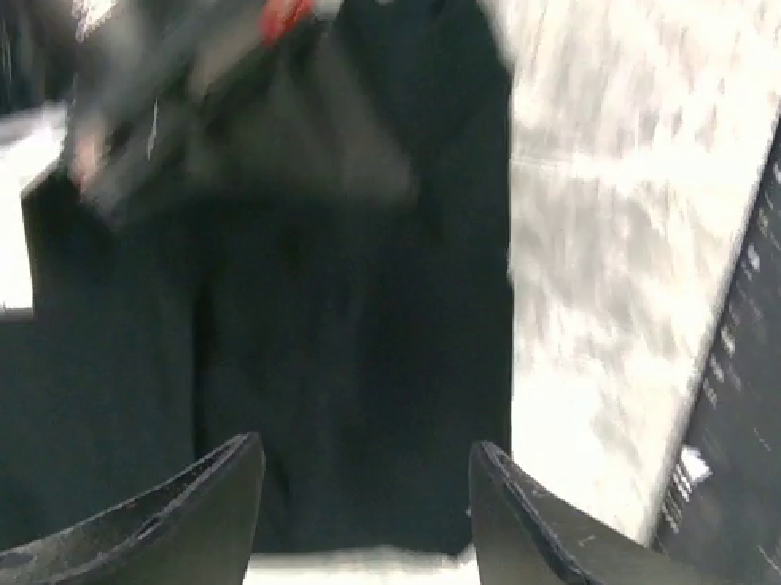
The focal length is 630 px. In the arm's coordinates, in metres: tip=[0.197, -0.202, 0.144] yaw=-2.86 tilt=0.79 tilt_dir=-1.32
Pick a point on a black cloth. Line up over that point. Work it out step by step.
Black cloth: at (344, 334)
Going straight down, the gripper lands at: (371, 391)
Error right in the image ~ -0.012 m
Error up in the image ~ 0.026 m
Image right, in the arm's axes = (cos(yaw), sin(yaw)) = (cos(-2.86), sin(-2.86)) = (-0.961, -0.278)
Image up, in the arm's axes = (-sin(yaw), cos(yaw)) = (0.278, -0.961)
Move = error right * image right + error up * image up = -0.012 * (-0.961, -0.278) + 0.026 * (0.278, -0.961) = (0.019, -0.022) m
Goal = tip + move = (0.197, -0.202) + (0.019, -0.022) = (0.216, -0.224) m
Length of the move = sqrt(0.019**2 + (-0.022)**2) = 0.029 m
Lined up already (within 0.02 m)? 0.029 >= 0.02, so no
